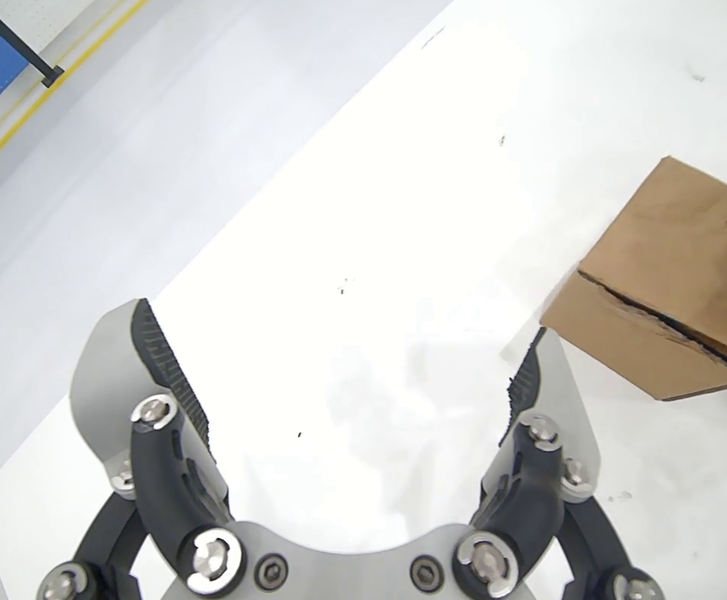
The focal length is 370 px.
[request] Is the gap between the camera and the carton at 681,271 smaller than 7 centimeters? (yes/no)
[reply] No
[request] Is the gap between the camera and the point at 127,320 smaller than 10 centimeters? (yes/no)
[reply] Yes
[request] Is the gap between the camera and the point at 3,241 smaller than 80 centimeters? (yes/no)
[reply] No
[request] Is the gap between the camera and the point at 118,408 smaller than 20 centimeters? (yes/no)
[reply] Yes
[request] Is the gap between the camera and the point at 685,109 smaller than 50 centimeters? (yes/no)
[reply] Yes
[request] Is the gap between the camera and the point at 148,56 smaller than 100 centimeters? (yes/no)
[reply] No
